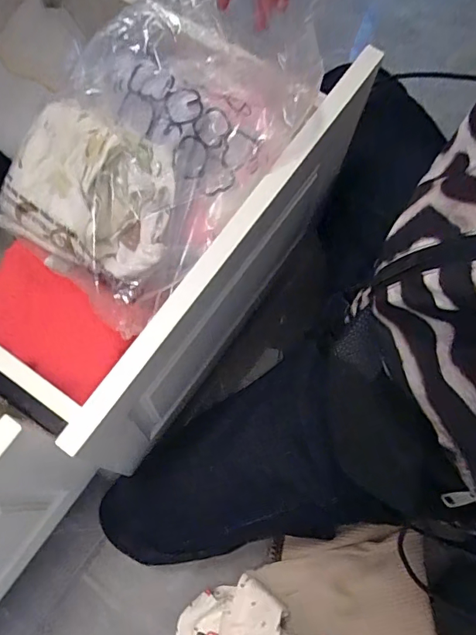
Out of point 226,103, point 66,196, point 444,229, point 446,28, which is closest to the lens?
point 444,229

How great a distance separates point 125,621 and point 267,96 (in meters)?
0.720

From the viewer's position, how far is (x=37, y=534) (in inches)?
19.90

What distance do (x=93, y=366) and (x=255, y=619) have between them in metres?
0.418

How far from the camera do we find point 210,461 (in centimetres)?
52.7

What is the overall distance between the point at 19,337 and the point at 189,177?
0.244 metres

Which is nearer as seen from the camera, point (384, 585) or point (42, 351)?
point (42, 351)

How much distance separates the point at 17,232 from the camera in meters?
0.496

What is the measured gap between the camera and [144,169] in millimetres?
486

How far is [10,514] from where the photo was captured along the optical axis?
413mm

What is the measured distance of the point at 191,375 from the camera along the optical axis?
568 millimetres

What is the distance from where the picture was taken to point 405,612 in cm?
57.3

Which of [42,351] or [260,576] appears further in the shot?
[260,576]

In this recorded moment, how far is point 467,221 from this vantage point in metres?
0.265

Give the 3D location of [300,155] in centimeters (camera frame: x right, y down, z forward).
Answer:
(5.4, -14.2, 45.9)

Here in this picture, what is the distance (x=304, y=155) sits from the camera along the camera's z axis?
18.14 inches

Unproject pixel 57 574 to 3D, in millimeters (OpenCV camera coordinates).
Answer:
(-285, 406, 631)

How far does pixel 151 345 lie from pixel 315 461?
0.224 meters

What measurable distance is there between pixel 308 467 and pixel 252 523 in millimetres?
101

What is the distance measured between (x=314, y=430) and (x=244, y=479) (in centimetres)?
10.3

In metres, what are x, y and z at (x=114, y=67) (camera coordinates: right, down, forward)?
(-0.135, -0.258, 0.526)

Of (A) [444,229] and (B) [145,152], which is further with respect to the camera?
(B) [145,152]

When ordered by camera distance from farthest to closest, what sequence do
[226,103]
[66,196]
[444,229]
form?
[226,103] → [66,196] → [444,229]
